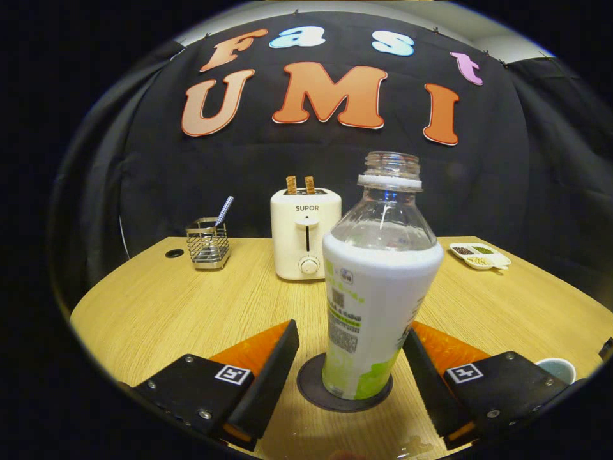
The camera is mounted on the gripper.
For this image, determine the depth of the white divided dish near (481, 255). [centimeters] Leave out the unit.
37.4
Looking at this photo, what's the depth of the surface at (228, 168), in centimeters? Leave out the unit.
60.3
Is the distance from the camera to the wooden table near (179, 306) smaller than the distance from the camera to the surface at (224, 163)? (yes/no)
yes
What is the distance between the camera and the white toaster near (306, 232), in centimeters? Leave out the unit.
32.9
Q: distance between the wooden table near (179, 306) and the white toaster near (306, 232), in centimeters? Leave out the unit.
25.0
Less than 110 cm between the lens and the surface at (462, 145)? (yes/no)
yes
